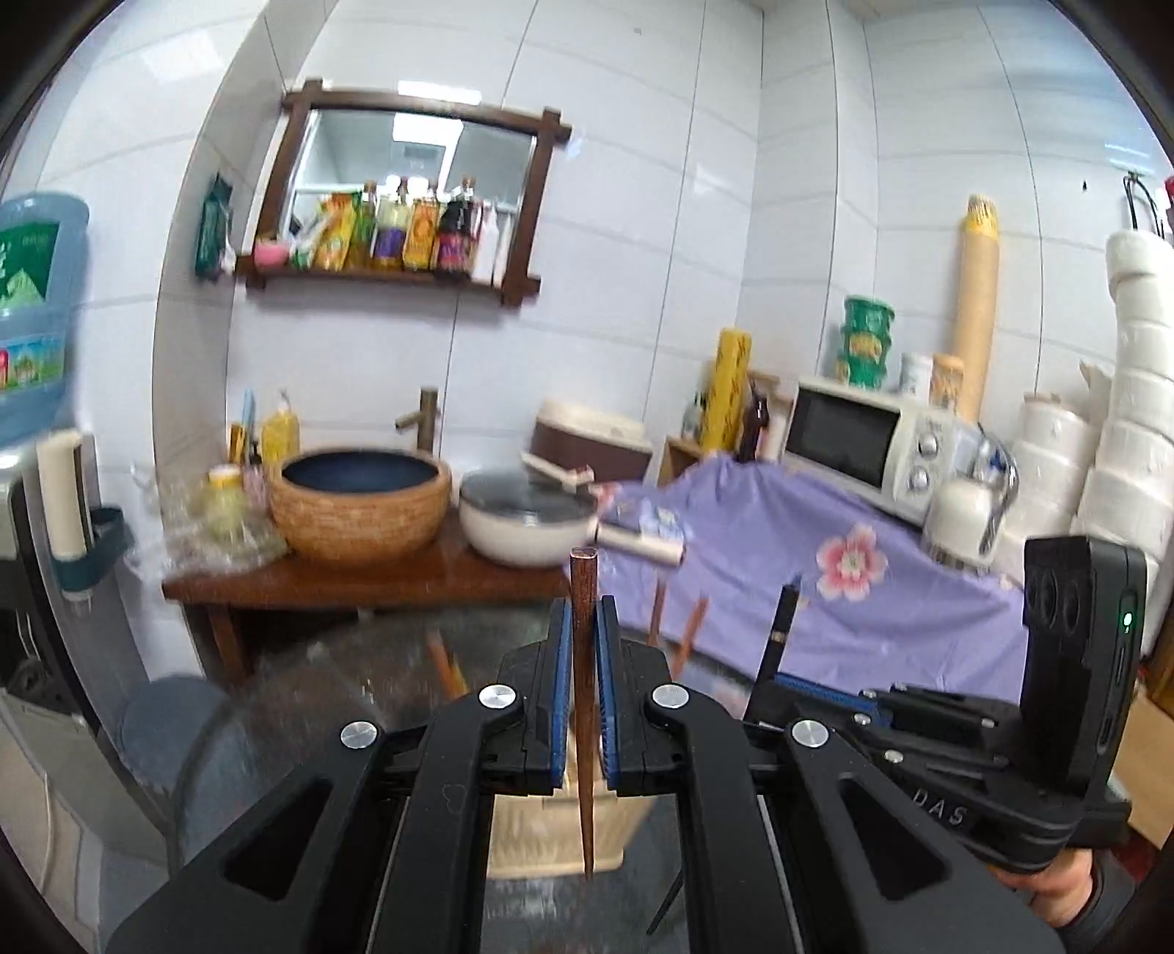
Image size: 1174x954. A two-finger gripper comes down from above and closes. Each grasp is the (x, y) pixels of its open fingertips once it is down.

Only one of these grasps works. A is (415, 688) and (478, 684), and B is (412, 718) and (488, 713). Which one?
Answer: A

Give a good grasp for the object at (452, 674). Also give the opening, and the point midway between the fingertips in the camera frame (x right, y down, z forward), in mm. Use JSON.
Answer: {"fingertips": [[412, 686], [481, 685]], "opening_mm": 47, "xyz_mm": [-92, 127, 268]}

